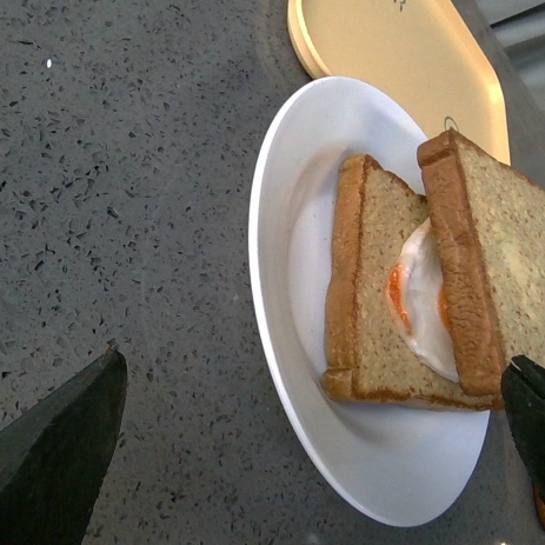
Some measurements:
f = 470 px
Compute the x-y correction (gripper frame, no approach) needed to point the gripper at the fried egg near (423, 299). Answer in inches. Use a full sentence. Aligning the claw with the fried egg near (423, 299) in the tool frame takes 2.4 inches right and 1.9 inches down.
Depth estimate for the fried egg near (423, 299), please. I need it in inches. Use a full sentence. The fried egg near (423, 299) is at a depth of 8.3 inches.
